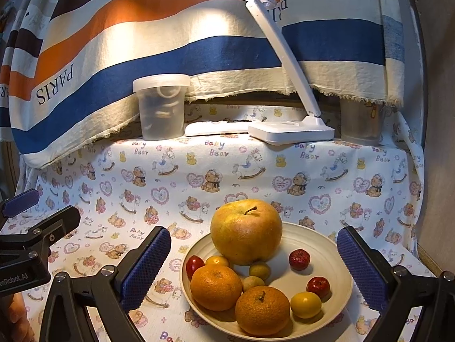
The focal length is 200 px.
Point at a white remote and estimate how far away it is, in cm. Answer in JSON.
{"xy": [235, 126], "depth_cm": 33.9}
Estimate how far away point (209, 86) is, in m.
0.318
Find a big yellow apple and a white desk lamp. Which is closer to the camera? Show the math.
Big yellow apple: at (246, 228), depth ≈ 20.4 cm
White desk lamp: at (311, 129), depth ≈ 29.0 cm
Compare the depths: 20.4 < 29.0
Answer: big yellow apple
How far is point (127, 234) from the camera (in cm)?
27.8
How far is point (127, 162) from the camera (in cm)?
29.4
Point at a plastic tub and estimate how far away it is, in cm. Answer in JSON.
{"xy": [161, 94], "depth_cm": 27.9}
